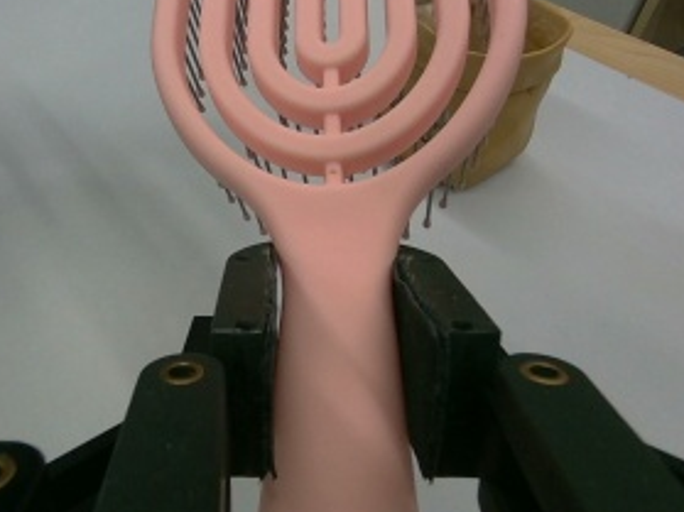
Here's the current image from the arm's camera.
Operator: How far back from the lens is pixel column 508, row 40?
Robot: about 0.086 metres
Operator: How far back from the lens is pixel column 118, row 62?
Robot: about 0.352 metres
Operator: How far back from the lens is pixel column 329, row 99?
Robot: about 0.088 metres
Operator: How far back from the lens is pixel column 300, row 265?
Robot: about 0.081 metres
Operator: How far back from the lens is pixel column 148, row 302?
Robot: about 0.229 metres
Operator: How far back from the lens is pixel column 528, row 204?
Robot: about 0.285 metres
